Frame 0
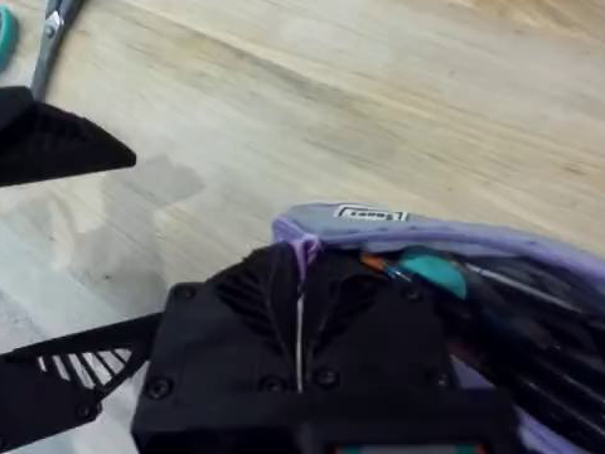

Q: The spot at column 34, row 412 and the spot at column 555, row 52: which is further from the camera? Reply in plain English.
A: The spot at column 555, row 52 is deeper.
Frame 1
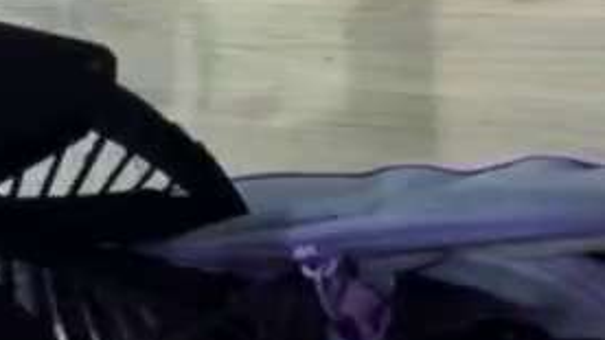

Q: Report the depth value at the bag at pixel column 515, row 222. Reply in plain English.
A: Its depth is about 19 cm.
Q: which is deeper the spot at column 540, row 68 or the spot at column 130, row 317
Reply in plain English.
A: The spot at column 540, row 68.
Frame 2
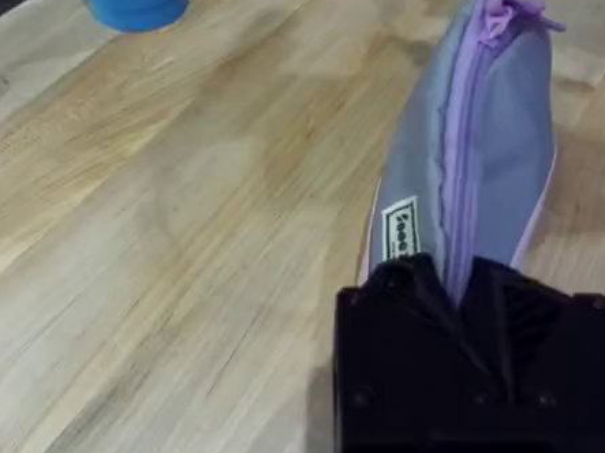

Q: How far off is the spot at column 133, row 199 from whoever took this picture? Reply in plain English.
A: It's 31 cm away.
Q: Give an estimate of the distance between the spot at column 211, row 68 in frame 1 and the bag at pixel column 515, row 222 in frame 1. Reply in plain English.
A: Around 18 cm, point to point.
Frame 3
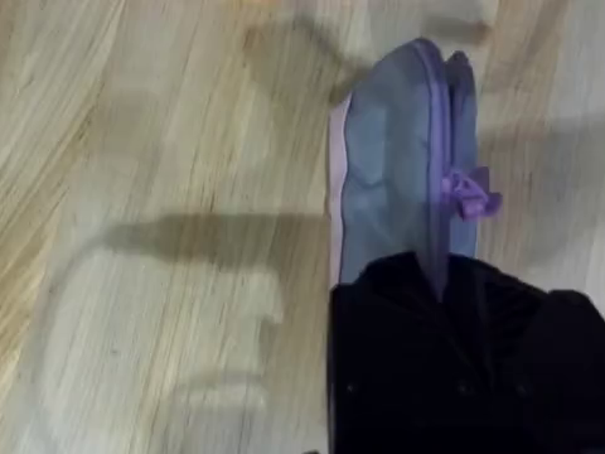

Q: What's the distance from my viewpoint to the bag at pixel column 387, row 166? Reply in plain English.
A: Estimated at 20 cm.
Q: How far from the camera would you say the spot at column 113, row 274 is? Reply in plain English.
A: About 27 cm.
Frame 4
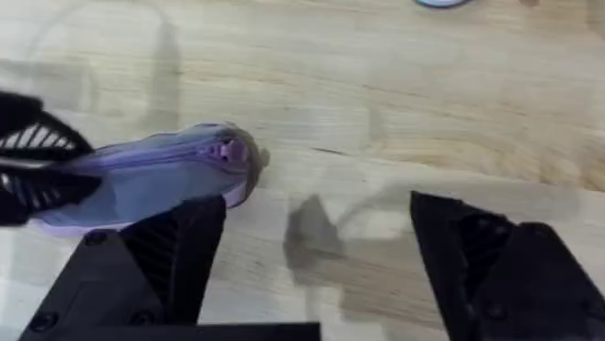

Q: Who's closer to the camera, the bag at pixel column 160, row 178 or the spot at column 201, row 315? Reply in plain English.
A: The bag at pixel column 160, row 178, by the look of it.
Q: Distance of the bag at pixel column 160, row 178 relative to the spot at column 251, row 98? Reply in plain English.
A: ~12 cm
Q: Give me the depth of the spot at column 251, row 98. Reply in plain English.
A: About 40 cm from the camera.
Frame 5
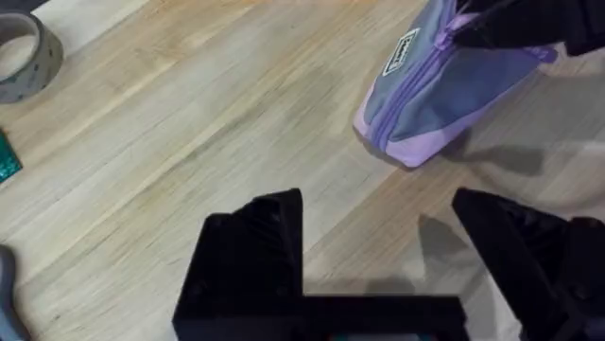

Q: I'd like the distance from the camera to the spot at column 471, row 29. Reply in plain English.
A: The spot at column 471, row 29 sits about 18 cm away.
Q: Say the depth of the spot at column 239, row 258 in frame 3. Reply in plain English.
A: The depth is 28 cm.
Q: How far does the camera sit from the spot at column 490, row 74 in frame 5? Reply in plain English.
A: Roughly 23 cm from the viewpoint.
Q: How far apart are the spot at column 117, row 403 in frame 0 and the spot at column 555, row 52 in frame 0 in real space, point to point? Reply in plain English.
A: I'd say 39 cm.
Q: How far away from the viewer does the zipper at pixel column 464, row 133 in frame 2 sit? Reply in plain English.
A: It's roughly 19 cm from the lens.
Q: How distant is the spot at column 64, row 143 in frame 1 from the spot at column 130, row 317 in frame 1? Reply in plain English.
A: Roughly 4 cm.
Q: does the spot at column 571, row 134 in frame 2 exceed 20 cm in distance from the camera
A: Yes
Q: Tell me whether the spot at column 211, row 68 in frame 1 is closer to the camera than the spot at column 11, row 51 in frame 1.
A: No
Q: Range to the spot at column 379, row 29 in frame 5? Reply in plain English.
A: About 34 cm.
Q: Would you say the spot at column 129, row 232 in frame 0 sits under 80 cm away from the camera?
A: Yes
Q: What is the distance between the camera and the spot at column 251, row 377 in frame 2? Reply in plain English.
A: 25 cm or so.
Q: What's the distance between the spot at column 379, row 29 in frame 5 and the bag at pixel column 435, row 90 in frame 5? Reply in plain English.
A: Roughly 14 cm.
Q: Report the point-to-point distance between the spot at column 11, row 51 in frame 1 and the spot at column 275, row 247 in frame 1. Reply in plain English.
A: 8 cm or so.
